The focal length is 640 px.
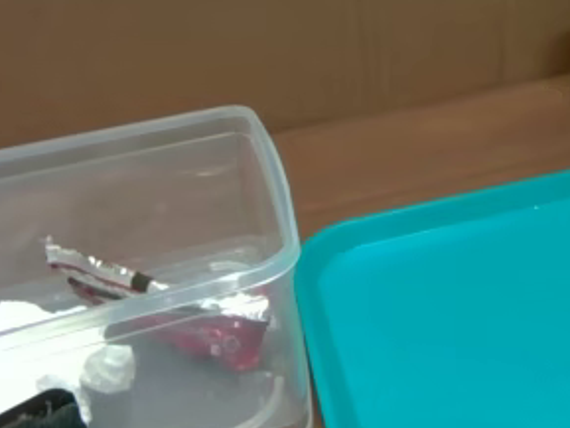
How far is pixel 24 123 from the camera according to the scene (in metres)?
0.598

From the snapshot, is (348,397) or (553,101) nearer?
(348,397)

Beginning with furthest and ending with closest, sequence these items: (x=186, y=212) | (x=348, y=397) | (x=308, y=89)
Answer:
(x=308, y=89) → (x=186, y=212) → (x=348, y=397)

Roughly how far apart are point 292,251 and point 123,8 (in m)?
0.380

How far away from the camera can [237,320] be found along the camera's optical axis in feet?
0.843

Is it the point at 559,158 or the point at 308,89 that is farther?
the point at 308,89

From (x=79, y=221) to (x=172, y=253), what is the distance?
0.195ft

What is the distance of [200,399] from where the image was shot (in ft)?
0.888

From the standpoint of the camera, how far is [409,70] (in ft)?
1.997

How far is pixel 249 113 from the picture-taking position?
38.7 centimetres

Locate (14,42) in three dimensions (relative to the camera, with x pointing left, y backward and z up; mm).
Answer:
(217, -564, 141)

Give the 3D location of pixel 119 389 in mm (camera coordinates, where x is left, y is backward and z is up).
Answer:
(61, -260, -67)

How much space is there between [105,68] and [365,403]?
15.53 inches

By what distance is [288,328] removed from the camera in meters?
0.265

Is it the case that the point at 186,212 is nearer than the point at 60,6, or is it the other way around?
the point at 186,212

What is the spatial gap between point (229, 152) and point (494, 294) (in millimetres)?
181

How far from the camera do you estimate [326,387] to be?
1.029 ft

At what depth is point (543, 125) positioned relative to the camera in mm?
542

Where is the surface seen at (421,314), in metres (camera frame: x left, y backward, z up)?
(-0.078, -0.359, -0.057)

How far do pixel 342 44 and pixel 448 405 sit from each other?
1.256ft

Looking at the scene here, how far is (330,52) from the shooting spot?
0.592 m

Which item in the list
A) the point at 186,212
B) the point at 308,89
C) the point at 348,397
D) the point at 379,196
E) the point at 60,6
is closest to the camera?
the point at 348,397

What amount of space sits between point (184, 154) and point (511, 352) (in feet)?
0.728
